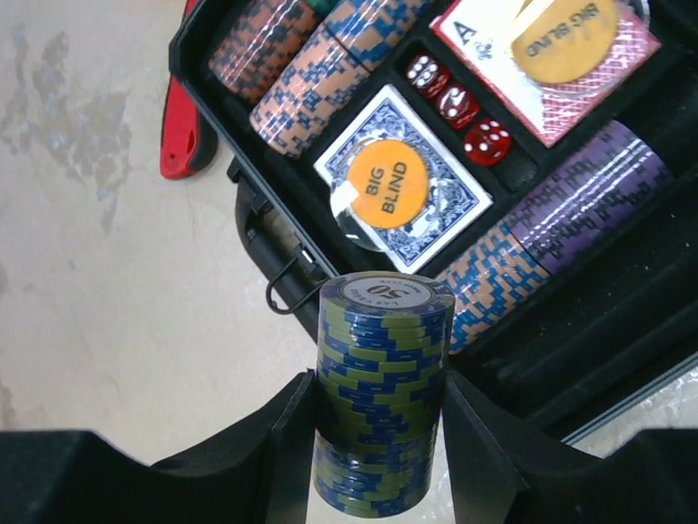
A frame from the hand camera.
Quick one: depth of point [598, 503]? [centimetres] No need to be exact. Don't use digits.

Four centimetres.

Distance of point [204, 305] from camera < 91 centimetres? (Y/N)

Y.

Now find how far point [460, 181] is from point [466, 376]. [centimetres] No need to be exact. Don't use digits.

Eleven centimetres.

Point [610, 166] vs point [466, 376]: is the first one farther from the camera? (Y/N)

N.

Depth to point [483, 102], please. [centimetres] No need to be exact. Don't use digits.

Twenty-five centimetres.

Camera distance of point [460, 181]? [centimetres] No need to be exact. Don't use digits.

Twenty-five centimetres.

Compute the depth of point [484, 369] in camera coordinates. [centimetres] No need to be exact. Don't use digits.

Twenty-six centimetres.

